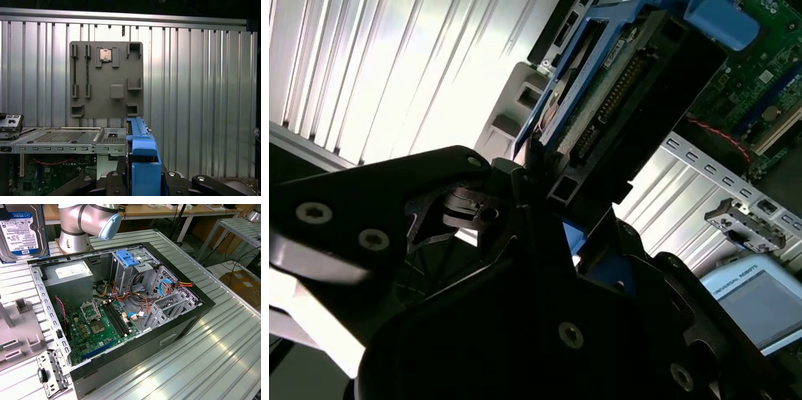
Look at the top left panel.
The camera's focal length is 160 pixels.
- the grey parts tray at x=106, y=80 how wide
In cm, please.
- About 20 cm.
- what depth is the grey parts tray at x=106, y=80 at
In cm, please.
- About 45 cm.
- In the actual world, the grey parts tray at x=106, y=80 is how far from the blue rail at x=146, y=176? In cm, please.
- About 37 cm.
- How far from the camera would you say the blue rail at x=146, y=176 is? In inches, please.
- About 4 in.
